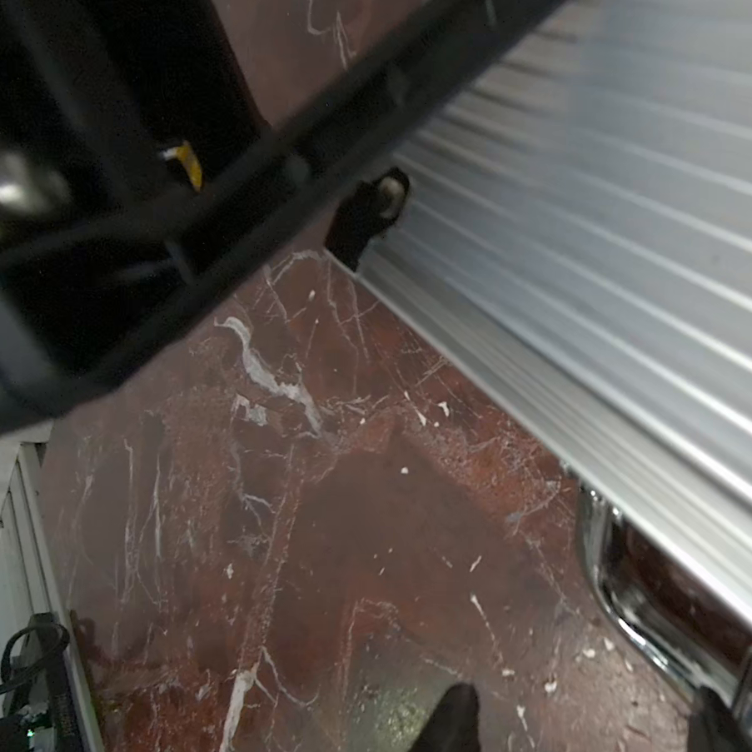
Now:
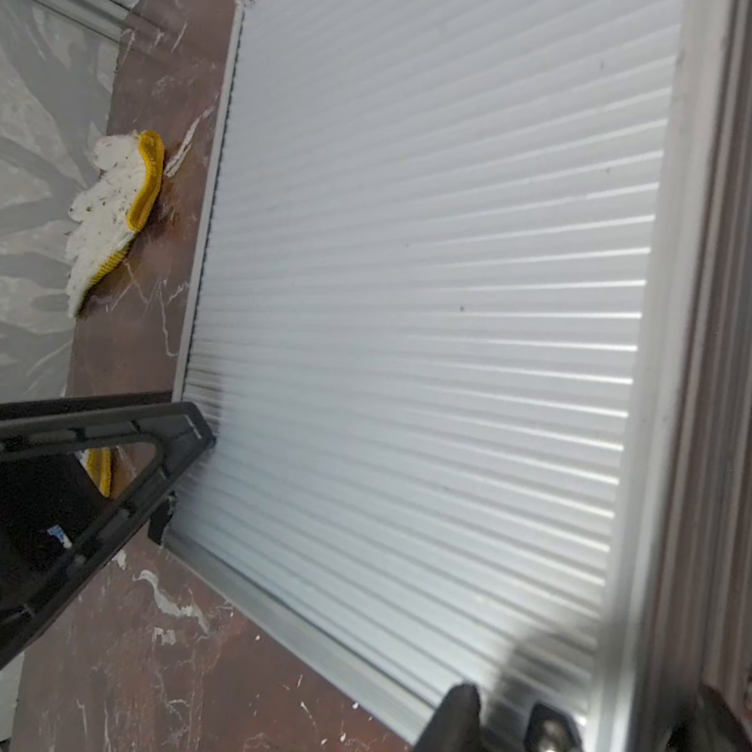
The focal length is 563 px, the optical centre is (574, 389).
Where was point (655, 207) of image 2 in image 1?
out of view
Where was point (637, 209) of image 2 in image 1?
out of view
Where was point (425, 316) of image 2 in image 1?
out of view
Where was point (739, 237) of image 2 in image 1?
out of view
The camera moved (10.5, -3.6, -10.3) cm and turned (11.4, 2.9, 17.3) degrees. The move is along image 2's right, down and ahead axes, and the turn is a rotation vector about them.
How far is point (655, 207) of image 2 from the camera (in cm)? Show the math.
In image 1: out of view, so can't triangulate
Depth ≈ 9.1 cm
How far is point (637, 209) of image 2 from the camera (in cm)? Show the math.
In image 1: out of view, so can't triangulate
Depth ≈ 9.3 cm
